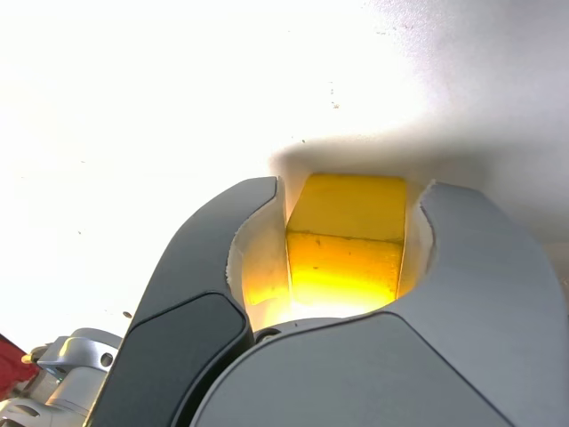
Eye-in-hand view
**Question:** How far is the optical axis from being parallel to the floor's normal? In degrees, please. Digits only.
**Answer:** 41

